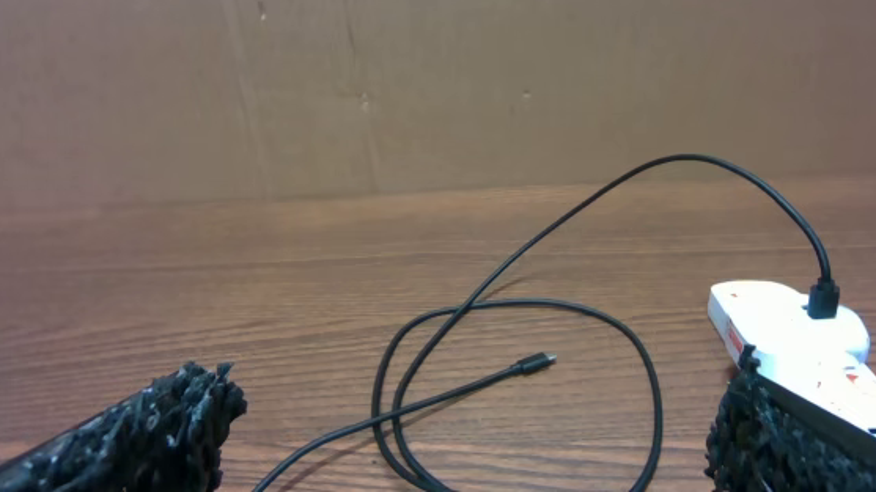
By how much, and which way, is the black connector near (824,294) off to the side of the gripper (mm)?
=> 193 millimetres to the right
How much more must the gripper move forward for its fingers to be level with the black connector near (824,294) (mm)?
=> 166 millimetres
